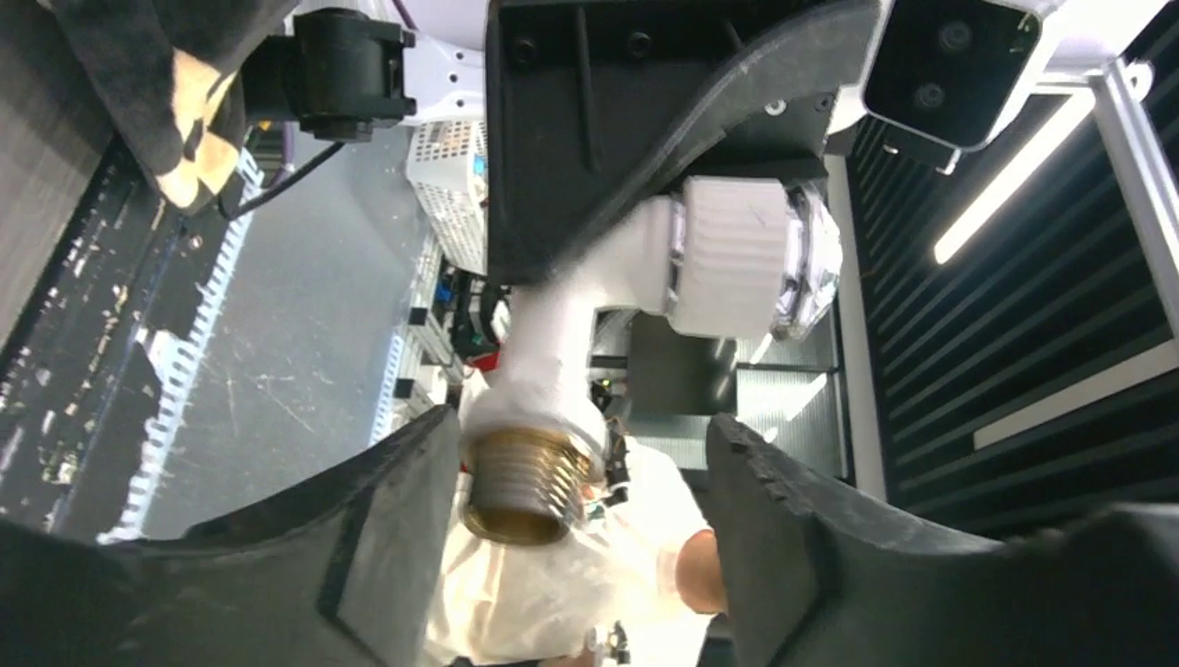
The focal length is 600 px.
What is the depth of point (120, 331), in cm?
38.3
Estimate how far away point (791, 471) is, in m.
0.095
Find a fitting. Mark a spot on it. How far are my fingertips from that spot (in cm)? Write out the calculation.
Where the fingertips would meet: pixel (579, 409), depth ≈ 14.9 cm
Fitting: pixel (530, 466), depth ≈ 9.9 cm
Forward = object depth − fingertip depth = 9.9 − 14.9 = -5.0 cm
Right of the fingertips ≈ -0.7 cm
Down from the fingertips ≈ 0.3 cm
Total distance = √(forward² + right² + down²) = √((-5.0)² + (-0.7)² + 0.3²) = 5.1 cm
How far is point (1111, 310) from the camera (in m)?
2.516
